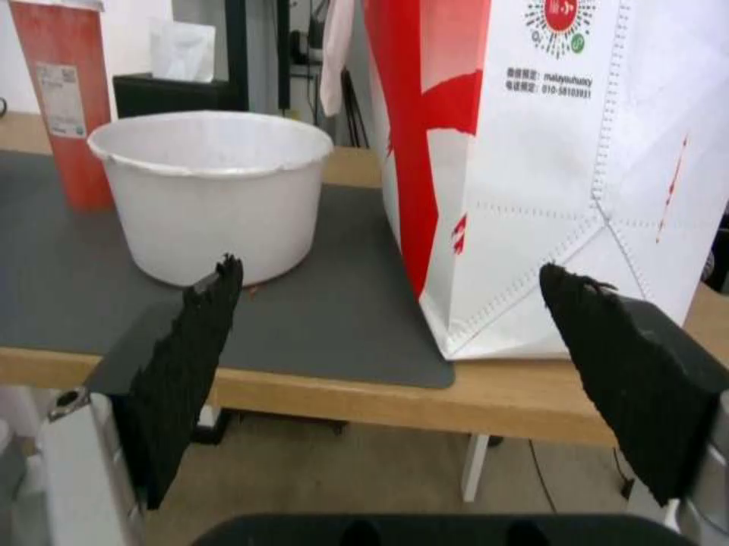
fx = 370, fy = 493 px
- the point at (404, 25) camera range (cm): 28.3
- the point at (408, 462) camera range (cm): 120.8
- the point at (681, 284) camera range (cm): 29.8
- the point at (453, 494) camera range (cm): 113.7
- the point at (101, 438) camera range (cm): 6.2
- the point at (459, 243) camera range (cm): 27.2
